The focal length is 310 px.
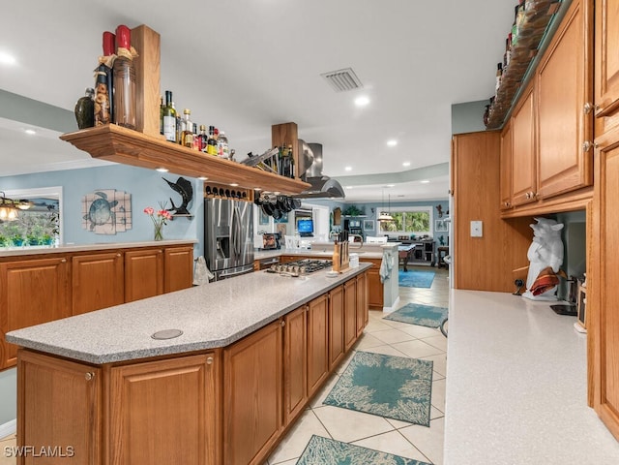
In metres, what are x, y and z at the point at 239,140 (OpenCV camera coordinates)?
(-0.98, -1.28, 4.34)

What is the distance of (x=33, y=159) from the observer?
4852mm

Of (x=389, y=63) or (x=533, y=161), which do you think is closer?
(x=533, y=161)

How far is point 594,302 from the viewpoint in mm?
751

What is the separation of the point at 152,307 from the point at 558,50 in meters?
2.22

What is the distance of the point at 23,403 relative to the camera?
4.41 feet

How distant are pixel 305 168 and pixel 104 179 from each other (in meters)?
3.32

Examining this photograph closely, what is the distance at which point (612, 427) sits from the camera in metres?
0.70

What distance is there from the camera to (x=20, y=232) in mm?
6559

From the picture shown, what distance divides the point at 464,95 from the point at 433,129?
987 millimetres

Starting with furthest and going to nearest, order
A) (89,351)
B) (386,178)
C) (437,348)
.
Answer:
(386,178) > (437,348) > (89,351)

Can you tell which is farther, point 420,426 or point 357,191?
point 357,191

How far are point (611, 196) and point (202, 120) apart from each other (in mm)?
3530

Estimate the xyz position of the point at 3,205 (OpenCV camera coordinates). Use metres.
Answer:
(-3.49, -0.30, 3.53)

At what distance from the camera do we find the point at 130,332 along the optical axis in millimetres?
1354

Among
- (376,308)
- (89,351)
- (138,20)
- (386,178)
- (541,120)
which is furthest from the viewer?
(386,178)

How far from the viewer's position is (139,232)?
474 cm

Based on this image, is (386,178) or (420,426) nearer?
(420,426)

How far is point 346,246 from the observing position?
3.26 meters

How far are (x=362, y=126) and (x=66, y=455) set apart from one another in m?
3.61

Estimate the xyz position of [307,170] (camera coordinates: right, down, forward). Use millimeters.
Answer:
(-32, -811, 4094)

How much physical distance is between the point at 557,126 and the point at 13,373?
359cm

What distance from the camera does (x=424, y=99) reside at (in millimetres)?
2898
